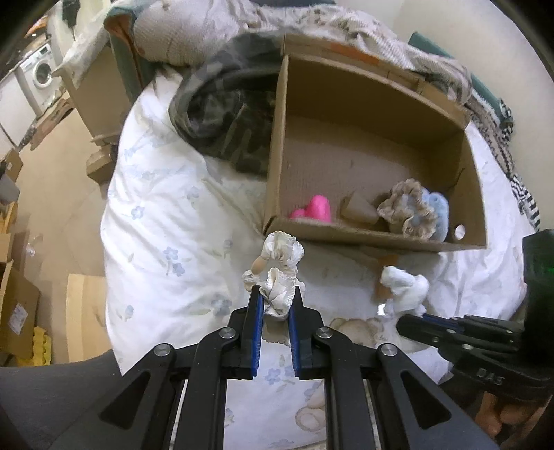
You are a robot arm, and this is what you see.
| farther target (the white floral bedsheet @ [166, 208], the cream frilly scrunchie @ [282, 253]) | white floral bedsheet |
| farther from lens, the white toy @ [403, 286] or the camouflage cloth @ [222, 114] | camouflage cloth |
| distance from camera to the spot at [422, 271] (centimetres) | 24 |
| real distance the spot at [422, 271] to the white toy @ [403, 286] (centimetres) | 14 |
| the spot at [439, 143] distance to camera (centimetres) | 25 |
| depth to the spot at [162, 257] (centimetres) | 20 |
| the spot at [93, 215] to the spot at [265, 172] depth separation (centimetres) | 41 |
